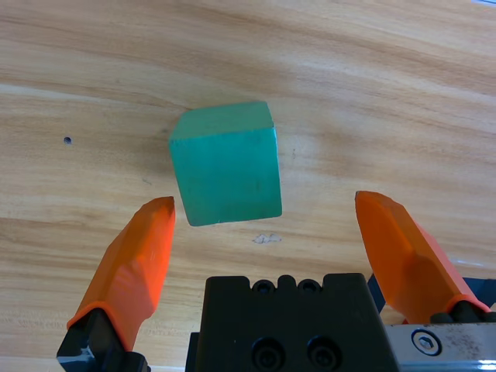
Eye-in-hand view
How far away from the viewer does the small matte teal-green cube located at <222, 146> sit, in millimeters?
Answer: 114
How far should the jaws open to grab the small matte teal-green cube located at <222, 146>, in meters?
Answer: 0.04
